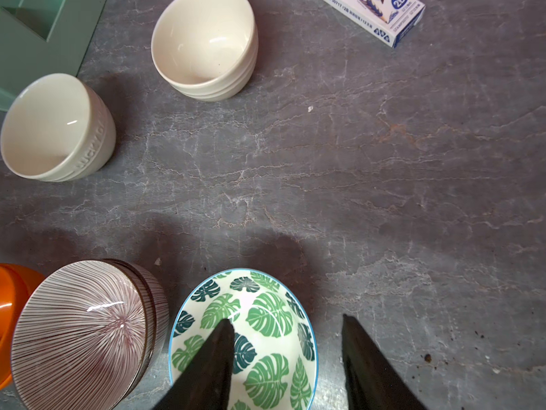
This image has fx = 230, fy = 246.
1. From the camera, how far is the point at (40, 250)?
approx. 0.308 m
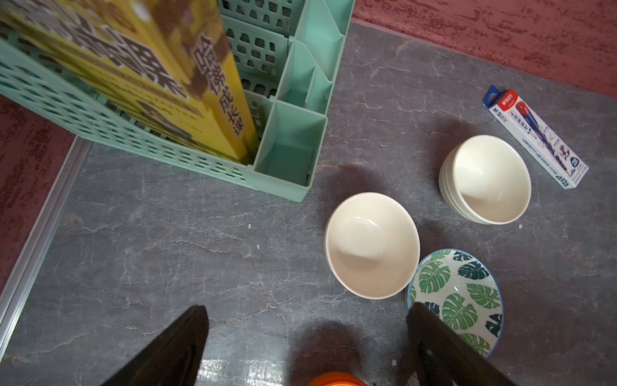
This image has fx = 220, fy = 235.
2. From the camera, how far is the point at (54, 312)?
approx. 0.258 m
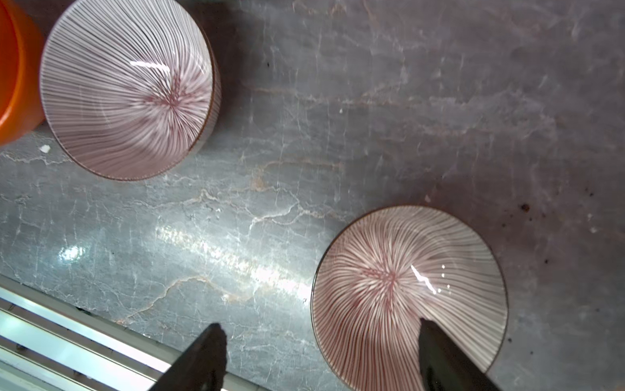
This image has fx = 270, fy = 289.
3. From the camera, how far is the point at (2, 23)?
approx. 0.158 m
